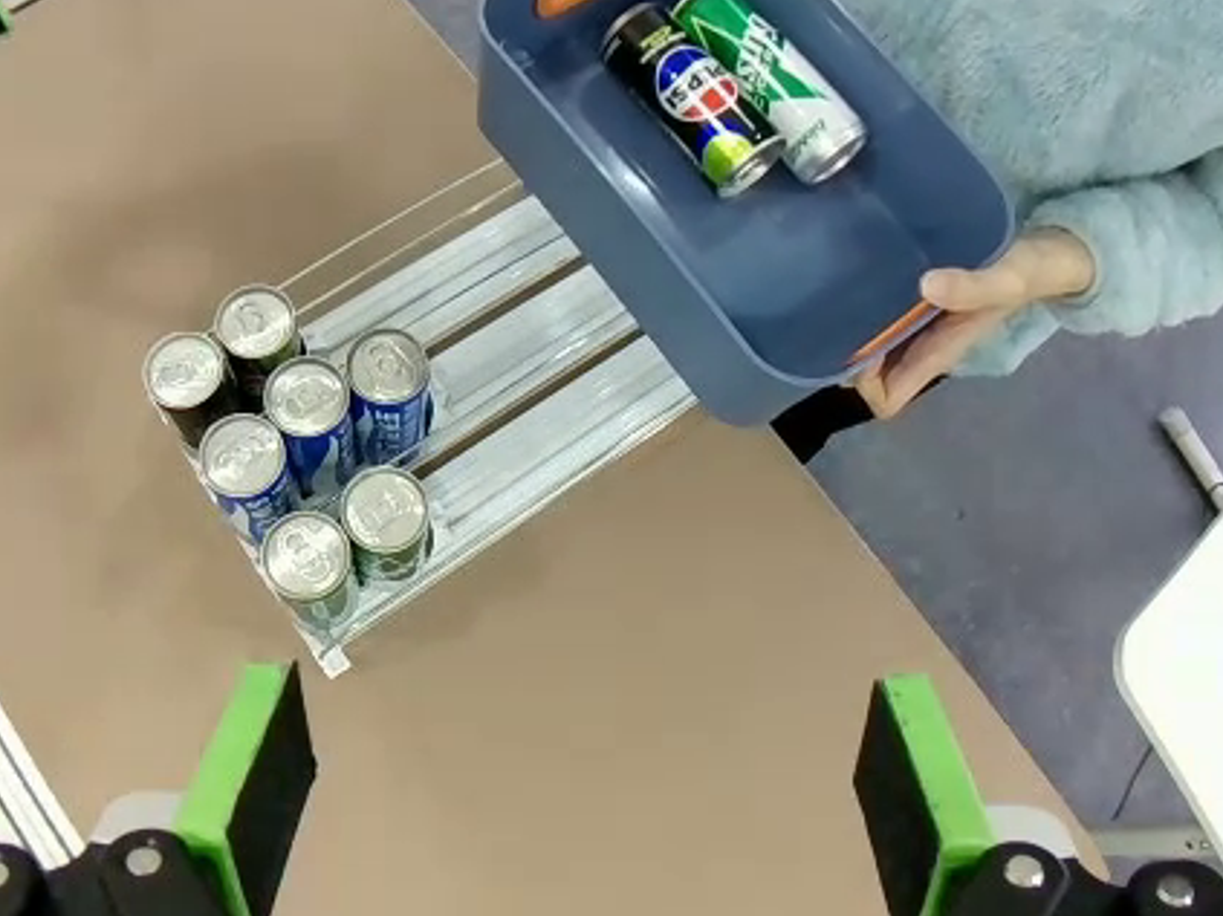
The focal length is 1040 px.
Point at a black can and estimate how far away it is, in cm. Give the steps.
Position in the image: (680, 82)
Endpoints: (663, 121), (724, 68)
Span in the image = √((724 - 663)² + (121 - 68)²) = 81 px
Physical span ≈ 4.9 cm
Depth = focal length × physical span / span in the image = 1040 × 4.9 / 81 = 62.9 cm
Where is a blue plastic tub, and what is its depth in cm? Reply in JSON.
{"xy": [779, 290], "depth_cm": 61.9}
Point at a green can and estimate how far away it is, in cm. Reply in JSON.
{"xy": [822, 134], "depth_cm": 59.5}
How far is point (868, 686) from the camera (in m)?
0.742
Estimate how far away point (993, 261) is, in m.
0.577
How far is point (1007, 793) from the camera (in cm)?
72.9
